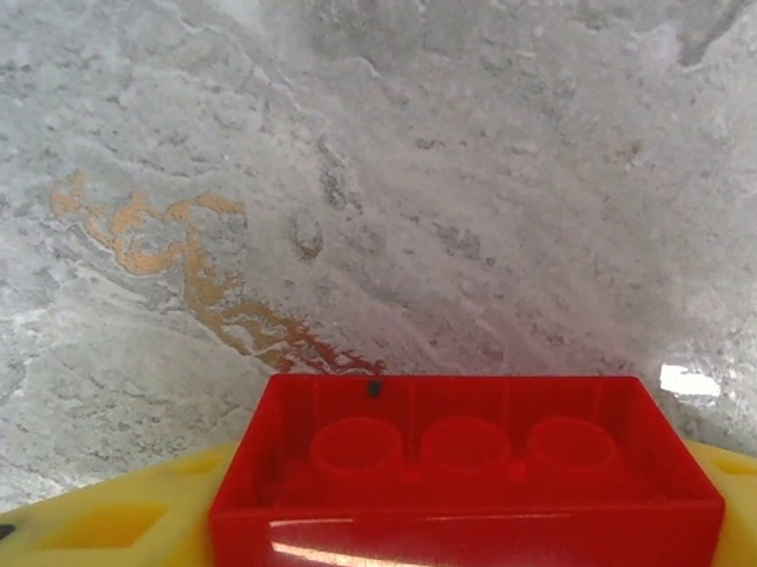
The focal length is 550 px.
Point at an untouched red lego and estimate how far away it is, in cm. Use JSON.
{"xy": [400, 489], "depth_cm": 7.1}
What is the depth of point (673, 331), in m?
0.095
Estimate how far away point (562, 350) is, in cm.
9.5
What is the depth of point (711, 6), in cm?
7.7
